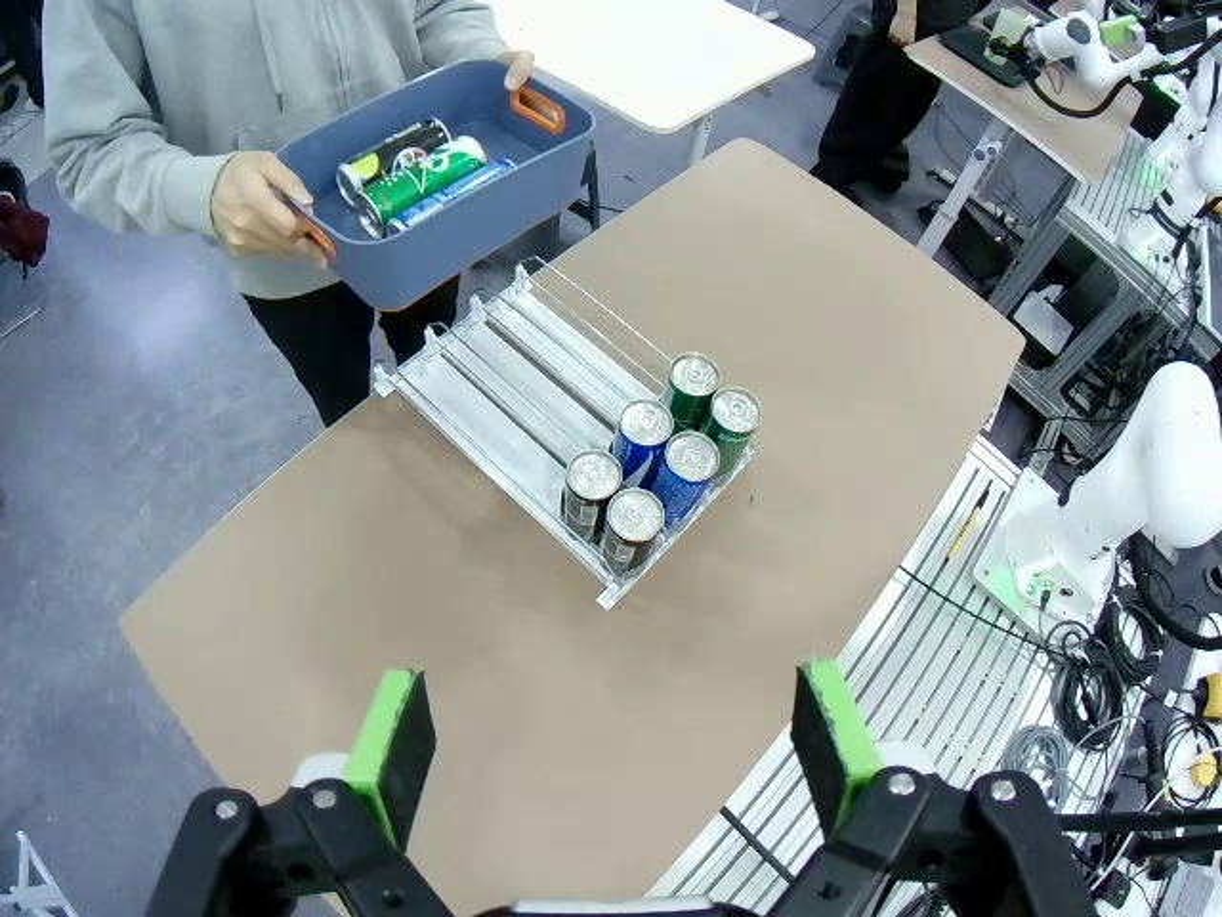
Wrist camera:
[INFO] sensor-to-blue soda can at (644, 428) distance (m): 0.635
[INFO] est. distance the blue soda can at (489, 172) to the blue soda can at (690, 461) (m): 0.345
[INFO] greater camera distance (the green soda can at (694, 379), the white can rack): white can rack
